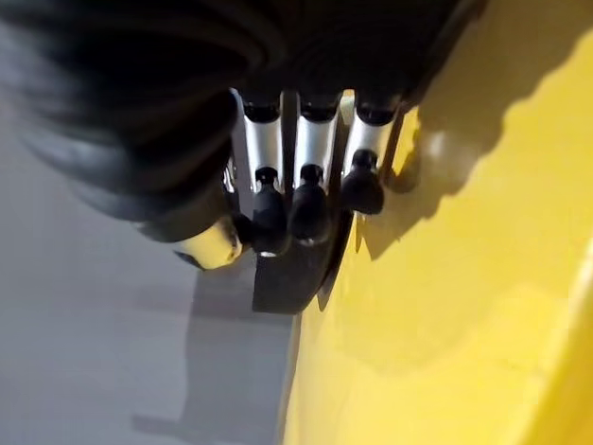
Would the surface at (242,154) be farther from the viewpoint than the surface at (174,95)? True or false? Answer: true
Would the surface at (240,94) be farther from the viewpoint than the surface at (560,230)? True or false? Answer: true
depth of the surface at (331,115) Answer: approx. 9.6 centimeters
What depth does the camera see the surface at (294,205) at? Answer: approx. 10.1 centimeters
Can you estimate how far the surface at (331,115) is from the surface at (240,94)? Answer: approx. 2.9 centimeters
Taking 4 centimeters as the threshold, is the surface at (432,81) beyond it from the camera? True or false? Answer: true
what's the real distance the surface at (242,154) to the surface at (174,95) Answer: approx. 9.2 centimeters
